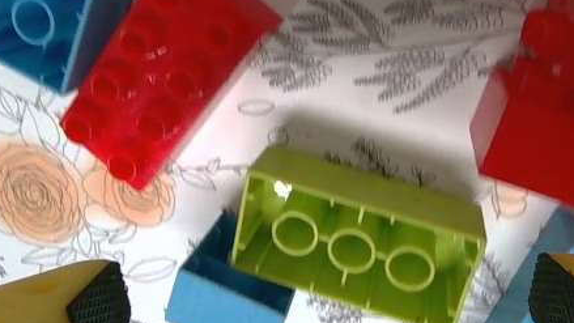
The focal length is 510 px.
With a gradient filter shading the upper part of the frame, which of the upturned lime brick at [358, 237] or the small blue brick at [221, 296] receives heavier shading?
The upturned lime brick.
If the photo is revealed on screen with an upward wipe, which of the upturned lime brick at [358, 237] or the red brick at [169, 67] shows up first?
The upturned lime brick.
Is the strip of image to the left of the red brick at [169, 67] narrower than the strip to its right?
Yes.
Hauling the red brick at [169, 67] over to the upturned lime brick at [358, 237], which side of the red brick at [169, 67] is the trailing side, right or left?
Left.
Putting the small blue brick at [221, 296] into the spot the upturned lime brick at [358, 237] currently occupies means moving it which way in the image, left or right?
Right.
